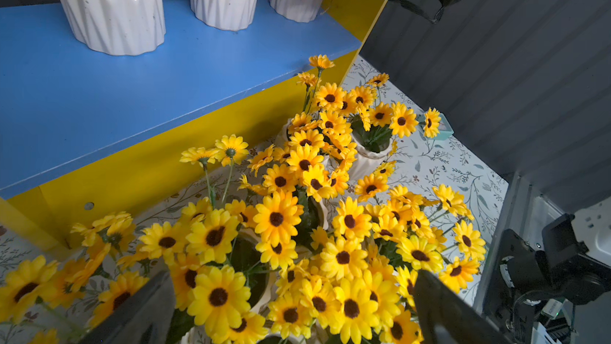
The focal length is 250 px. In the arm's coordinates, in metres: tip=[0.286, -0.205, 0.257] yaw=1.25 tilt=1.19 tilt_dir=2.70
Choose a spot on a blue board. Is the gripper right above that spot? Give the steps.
Blue board: pixel (57, 104)
Where the gripper would land: (252, 317)
Error right in the image ≈ -0.184 m
Error up in the image ≈ 0.138 m
Image right, in the arm's axes = (cos(yaw), sin(yaw)) = (cos(1.25), sin(1.25)) = (0.315, 0.949)
Image up, in the arm's axes = (-sin(yaw), cos(yaw)) = (-0.949, 0.315)
Move = error right * image right + error up * image up = -0.184 * (0.315, 0.949) + 0.138 * (-0.949, 0.315) = (-0.189, -0.131) m
Target = tip + move = (0.286, -0.205) + (-0.189, -0.131) = (0.097, -0.336) m
Distance to move = sqrt((-0.189)^2 + (-0.131)^2) = 0.230 m
Lined up (within 0.02 m)? 0.230 >= 0.02, so no
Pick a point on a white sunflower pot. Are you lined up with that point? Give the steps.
White sunflower pot: pixel (116, 19)
Where the gripper would land: (252, 317)
Error right in the image ≈ -0.161 m
Error up in the image ≈ 0.213 m
Image right, in the arm's axes = (cos(yaw), sin(yaw)) = (cos(1.25), sin(1.25)) = (0.315, 0.949)
Image up, in the arm's axes = (-sin(yaw), cos(yaw)) = (-0.949, 0.315)
Move = error right * image right + error up * image up = -0.161 * (0.315, 0.949) + 0.213 * (-0.949, 0.315) = (-0.253, -0.086) m
Target = tip + move = (0.286, -0.205) + (-0.253, -0.086) = (0.033, -0.291) m
Distance to move = sqrt((-0.253)^2 + (-0.086)^2) = 0.267 m
Lined up (within 0.02 m)? 0.267 >= 0.02, so no
